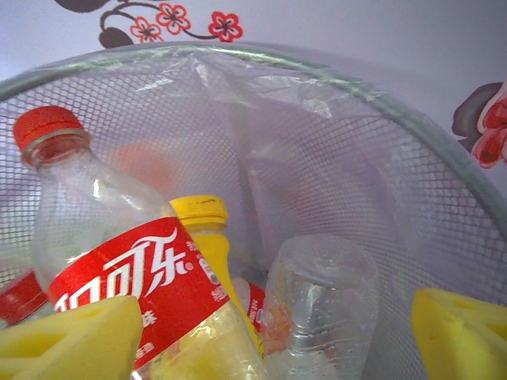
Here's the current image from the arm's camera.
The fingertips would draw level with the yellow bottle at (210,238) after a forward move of 96mm.
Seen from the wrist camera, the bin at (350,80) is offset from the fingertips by 35mm to the right.
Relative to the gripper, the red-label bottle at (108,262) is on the left.
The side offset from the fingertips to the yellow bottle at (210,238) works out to 38mm to the left.
